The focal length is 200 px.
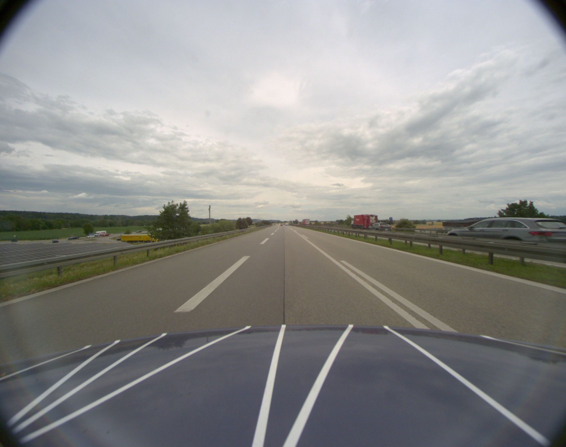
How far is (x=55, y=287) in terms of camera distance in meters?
5.46

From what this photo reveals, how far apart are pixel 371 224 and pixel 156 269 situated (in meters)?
40.4

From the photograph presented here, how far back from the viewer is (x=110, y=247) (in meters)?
62.2

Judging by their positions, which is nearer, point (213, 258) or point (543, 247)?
point (543, 247)

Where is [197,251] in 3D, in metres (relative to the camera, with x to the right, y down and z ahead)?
(-5.59, 1.66, 12.91)

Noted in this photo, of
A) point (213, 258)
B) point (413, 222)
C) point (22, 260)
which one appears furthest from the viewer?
point (413, 222)

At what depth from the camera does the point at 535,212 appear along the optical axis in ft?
133

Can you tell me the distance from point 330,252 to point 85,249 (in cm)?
7376

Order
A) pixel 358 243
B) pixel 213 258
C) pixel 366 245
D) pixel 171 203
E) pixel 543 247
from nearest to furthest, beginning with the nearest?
pixel 543 247 < pixel 213 258 < pixel 366 245 < pixel 358 243 < pixel 171 203

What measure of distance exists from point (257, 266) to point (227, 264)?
138cm

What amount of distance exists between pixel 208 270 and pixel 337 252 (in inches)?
257

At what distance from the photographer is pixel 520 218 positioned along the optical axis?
4180 cm

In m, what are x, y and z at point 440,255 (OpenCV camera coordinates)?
(6.55, 1.24, 8.33)

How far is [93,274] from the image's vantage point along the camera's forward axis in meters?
6.73

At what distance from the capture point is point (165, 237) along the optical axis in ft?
77.4

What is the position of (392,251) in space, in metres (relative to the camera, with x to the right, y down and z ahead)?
(5.60, 1.34, 10.25)

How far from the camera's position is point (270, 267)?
7.53 meters

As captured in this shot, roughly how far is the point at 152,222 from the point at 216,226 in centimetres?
1697

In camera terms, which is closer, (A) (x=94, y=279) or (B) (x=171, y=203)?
(A) (x=94, y=279)

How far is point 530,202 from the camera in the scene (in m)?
41.8

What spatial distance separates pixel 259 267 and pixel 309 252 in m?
4.05

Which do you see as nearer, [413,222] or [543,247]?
[543,247]

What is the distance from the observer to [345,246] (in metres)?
13.2
